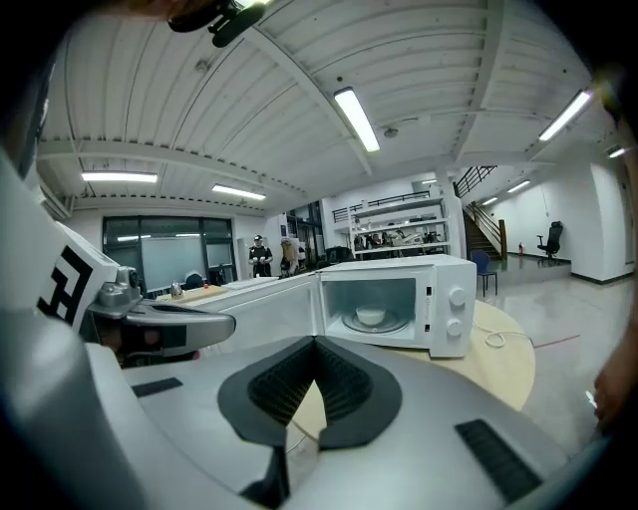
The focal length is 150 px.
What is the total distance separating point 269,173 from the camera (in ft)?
9.405

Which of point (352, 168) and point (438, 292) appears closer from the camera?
point (438, 292)

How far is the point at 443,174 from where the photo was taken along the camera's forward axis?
7.859ft

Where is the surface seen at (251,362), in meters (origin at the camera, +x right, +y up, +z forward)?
(-0.032, -0.050, 0.064)

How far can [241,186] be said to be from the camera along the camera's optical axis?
3.114m

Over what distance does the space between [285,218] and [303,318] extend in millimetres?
5298

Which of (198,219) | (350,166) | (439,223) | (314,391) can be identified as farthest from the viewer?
(198,219)

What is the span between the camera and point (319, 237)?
214.77 inches

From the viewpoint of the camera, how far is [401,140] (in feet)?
6.727

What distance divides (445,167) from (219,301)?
416.7cm

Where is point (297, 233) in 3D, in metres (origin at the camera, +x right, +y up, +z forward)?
(-0.682, 1.059, 5.380)

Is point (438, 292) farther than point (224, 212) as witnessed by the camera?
No

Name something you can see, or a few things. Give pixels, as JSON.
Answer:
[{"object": "white cord", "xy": [496, 339]}]

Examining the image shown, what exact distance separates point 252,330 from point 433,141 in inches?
146.21

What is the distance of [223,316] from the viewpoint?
0.438ft

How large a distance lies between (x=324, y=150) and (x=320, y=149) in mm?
81

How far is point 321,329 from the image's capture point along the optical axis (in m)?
0.496

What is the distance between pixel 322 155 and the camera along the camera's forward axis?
2.495 meters
